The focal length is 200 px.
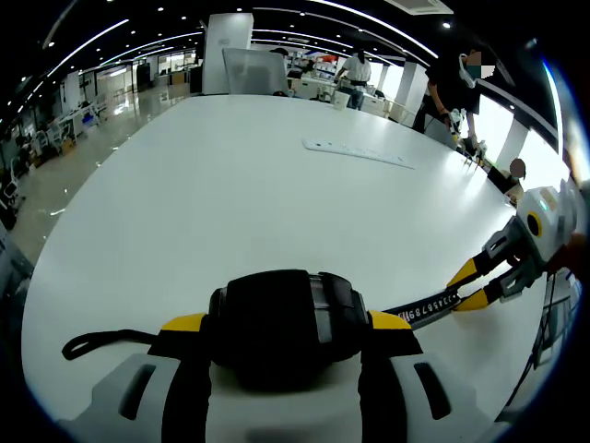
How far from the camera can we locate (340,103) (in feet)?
2.35

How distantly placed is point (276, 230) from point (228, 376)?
0.15 meters

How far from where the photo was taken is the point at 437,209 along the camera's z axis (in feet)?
1.00

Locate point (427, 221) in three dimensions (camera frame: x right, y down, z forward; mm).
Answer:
(231, -4, 270)

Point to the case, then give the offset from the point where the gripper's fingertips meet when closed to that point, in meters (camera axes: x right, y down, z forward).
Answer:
(277, 318), offset (-0.008, -0.023, -0.049)

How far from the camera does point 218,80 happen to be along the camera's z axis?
11.406 ft

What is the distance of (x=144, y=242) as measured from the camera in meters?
0.17

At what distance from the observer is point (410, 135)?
0.77 m

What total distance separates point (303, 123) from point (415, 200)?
0.36 m

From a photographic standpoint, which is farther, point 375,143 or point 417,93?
point 417,93

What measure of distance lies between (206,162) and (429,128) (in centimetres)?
136.2

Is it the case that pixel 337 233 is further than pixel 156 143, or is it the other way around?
pixel 156 143

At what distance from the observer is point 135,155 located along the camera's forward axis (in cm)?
29.0

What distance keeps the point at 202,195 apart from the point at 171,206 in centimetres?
4.4

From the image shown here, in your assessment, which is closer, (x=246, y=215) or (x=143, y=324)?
(x=143, y=324)

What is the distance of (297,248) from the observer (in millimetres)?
197

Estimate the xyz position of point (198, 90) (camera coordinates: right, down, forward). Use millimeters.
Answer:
(-2347, -3403, 3694)

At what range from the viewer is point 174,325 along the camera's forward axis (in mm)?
79
